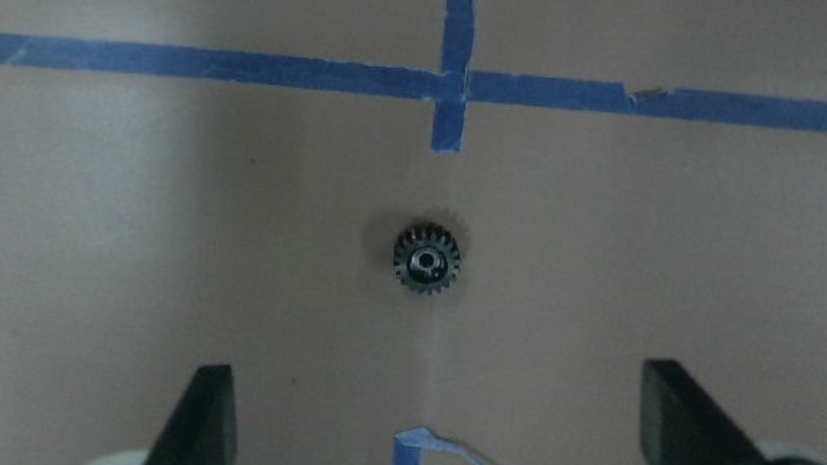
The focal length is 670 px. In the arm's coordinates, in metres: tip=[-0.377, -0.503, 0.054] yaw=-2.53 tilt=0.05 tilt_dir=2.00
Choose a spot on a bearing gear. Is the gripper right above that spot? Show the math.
Bearing gear: at (427, 256)
Spot straight below the gripper: (421, 280)
Error right in the image ≈ 0.002 m
Error up in the image ≈ 0.007 m
Image right, in the arm's axes = (cos(yaw), sin(yaw)) = (cos(-2.53), sin(-2.53)) = (-0.819, -0.574)
Image up, in the arm's axes = (-sin(yaw), cos(yaw)) = (0.574, -0.819)
Move = error right · image right + error up · image up = 0.002 · (-0.819, -0.574) + 0.007 · (0.574, -0.819) = (0.002, -0.007) m
Goal = tip + move = (-0.377, -0.503) + (0.002, -0.007) = (-0.375, -0.510) m
Distance to move = √(0.002² + (-0.007)²) = 0.007 m
Lined up (within 0.02 m)? 0.007 < 0.02, so yes
